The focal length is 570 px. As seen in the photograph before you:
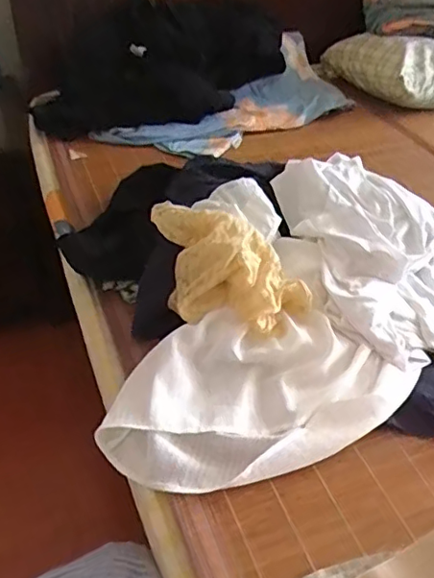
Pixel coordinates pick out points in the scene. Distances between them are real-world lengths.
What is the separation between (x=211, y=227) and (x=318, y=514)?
1.140ft

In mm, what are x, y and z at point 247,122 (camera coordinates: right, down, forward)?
(63, -345, 1172)

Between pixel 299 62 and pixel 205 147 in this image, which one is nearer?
pixel 205 147

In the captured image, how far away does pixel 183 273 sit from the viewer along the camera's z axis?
702mm

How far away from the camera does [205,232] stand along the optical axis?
0.708 metres

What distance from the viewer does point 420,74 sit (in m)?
1.222

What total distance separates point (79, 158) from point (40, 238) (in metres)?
0.264

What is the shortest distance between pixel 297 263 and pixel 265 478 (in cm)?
32.4

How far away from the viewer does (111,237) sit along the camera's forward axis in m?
0.793

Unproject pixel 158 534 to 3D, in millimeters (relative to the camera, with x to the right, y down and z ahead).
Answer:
(-54, 227, 537)

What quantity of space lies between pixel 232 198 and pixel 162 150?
370 mm

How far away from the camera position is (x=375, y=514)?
562 millimetres

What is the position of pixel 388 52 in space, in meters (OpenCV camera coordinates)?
(0.393, -0.543, 1.289)

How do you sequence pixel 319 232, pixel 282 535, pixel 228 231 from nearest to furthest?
pixel 282 535, pixel 228 231, pixel 319 232

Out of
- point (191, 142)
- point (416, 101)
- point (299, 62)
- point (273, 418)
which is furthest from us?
point (299, 62)

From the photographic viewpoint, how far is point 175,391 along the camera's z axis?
25.22 inches

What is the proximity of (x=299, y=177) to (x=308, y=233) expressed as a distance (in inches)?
3.80

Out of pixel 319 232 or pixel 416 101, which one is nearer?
pixel 319 232

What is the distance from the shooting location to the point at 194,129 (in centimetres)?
114.0

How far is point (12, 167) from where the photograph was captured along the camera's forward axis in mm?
1040

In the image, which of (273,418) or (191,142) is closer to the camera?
(273,418)

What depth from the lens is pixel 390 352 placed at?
68.4cm

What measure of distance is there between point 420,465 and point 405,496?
4.4cm
